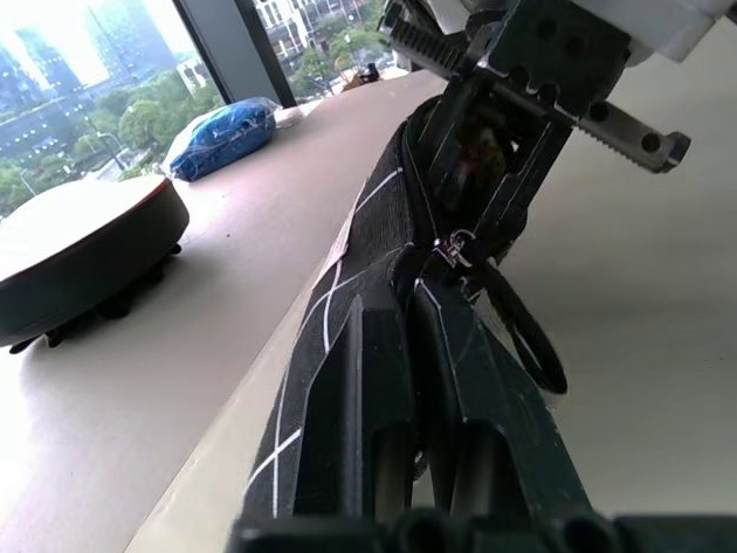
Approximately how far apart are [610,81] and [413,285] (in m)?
0.08

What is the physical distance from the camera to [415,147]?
0.464 feet

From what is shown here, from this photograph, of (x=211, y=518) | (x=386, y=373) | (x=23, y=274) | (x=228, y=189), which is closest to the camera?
(x=386, y=373)

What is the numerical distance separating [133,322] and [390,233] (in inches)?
11.66

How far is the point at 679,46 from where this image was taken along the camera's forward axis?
0.12 meters

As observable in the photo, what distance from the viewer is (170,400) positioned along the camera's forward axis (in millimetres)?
259

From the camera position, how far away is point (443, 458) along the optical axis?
67 mm

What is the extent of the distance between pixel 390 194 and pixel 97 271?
27.5 centimetres

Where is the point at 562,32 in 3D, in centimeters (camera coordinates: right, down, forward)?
(4.9, -6.2, 11.7)

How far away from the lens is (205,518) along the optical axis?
0.620 feet

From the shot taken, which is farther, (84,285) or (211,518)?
(84,285)

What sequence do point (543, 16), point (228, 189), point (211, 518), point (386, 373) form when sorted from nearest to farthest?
1. point (386, 373)
2. point (543, 16)
3. point (211, 518)
4. point (228, 189)

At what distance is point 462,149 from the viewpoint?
5.32 inches

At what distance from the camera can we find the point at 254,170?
0.57 metres

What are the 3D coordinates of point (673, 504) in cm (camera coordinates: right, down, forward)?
(9.0, 6.7, 13.5)

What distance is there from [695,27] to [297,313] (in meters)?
0.22

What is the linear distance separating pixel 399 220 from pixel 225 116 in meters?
0.58

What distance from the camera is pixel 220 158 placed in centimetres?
62.7

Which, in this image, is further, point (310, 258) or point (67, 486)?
point (310, 258)

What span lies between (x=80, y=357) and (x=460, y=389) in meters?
0.36

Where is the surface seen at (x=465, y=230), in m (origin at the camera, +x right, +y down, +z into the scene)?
(0.026, -0.013, 0.128)

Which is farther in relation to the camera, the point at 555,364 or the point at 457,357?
the point at 555,364

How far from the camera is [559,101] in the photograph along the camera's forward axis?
122 millimetres
